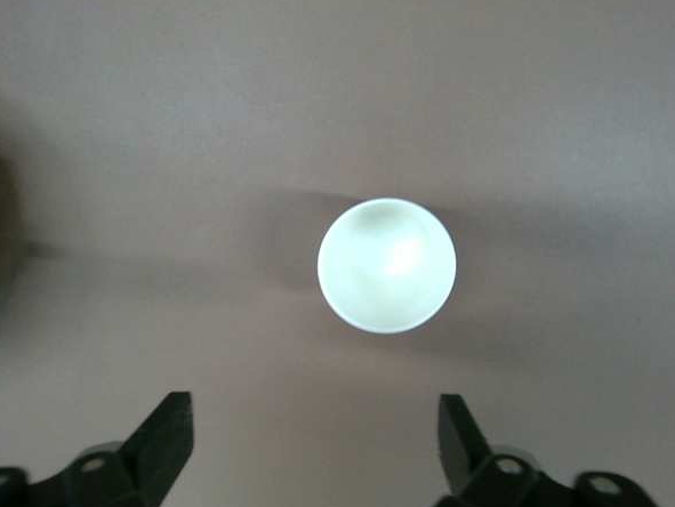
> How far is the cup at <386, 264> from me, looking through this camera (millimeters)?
That's 306mm.
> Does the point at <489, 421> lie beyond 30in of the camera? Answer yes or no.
No.
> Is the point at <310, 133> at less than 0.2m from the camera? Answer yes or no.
No.
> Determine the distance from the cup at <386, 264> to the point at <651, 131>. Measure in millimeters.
Just about 210mm.
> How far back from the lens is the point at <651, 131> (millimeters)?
Around 307mm.
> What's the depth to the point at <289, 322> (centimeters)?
About 34.4cm.
